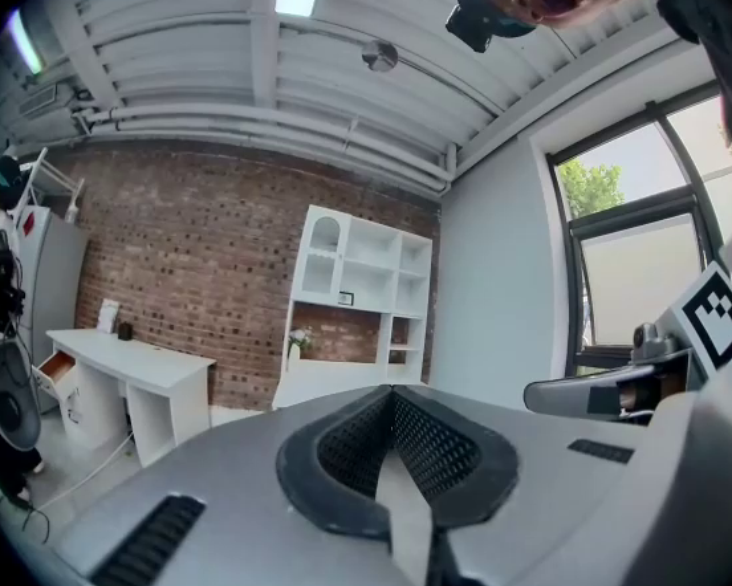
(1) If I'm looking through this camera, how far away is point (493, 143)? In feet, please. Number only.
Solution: 3.9
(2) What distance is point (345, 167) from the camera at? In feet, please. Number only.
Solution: 5.5
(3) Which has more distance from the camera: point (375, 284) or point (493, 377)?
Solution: point (375, 284)
